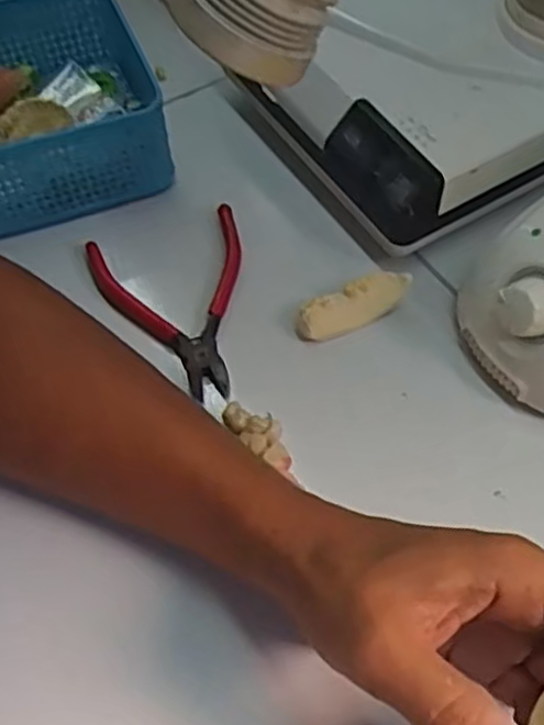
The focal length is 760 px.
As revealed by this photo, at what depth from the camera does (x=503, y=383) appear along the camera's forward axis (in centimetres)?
38.8

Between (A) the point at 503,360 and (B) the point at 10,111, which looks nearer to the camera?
(A) the point at 503,360

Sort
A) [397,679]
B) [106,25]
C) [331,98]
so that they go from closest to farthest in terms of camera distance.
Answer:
1. [397,679]
2. [331,98]
3. [106,25]

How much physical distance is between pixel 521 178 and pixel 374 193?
0.305ft

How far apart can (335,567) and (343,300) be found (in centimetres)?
18.1

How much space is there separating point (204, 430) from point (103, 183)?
0.184 metres

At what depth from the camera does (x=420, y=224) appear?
41.2 cm

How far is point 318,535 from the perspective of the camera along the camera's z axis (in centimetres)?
29.9

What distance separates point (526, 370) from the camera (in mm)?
374

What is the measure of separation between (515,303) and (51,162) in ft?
0.836

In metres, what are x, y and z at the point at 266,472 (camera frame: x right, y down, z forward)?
(-0.002, 0.048, 0.326)

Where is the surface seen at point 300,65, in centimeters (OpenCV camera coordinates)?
(1.3, -12.4, 32.2)

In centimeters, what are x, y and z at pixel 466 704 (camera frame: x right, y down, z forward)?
(6.3, 11.0, 23.5)

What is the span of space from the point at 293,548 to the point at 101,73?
33.9 cm

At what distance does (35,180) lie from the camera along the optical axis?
42.7cm

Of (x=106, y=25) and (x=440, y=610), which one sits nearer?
(x=440, y=610)

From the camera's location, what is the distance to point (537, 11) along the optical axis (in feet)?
1.362

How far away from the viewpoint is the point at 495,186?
42.5cm

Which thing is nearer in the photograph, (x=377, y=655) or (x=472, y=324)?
(x=377, y=655)

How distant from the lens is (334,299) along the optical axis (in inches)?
16.45

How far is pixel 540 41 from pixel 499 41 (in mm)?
23

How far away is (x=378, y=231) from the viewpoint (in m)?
0.422

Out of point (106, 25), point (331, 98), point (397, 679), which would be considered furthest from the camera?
point (106, 25)
